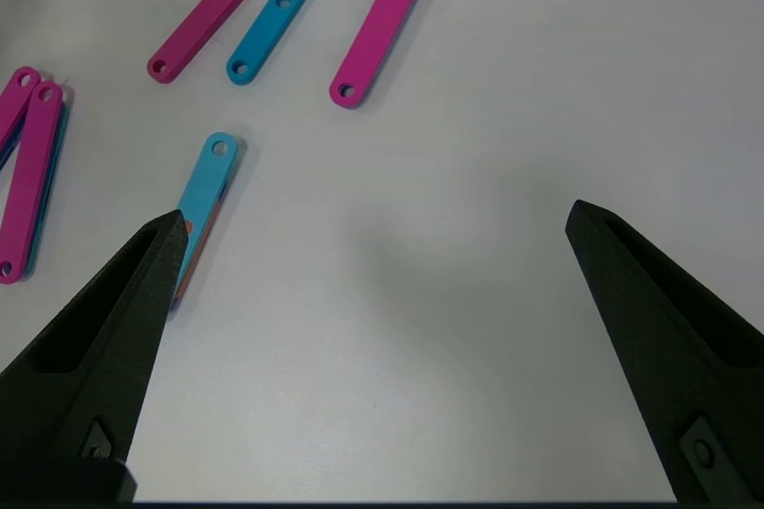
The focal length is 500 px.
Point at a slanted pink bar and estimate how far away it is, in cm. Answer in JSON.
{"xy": [19, 222], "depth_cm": 29.7}
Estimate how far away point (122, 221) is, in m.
0.300
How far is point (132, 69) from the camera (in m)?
0.320
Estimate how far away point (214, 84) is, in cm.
30.9
